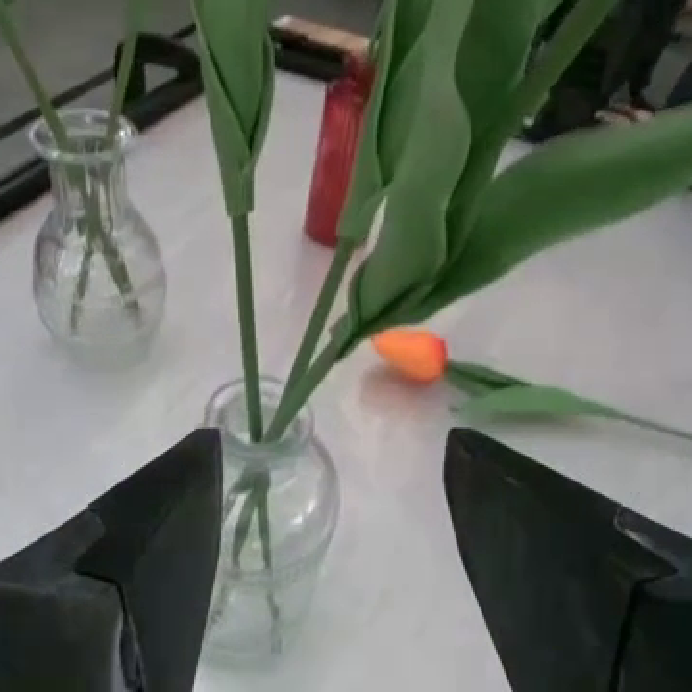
Imagine a barrier running down the left edge of the frame. Which would be nearer to it sideways, the red vase or the leaf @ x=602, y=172?
the red vase
If paper is unrolled rightward across the image from beyond both, which of the leaf or the red vase vanishes under it second?
the leaf
If a function returns true when its first argument is nearer the camera, does `check(the red vase, the leaf)` return true?
no
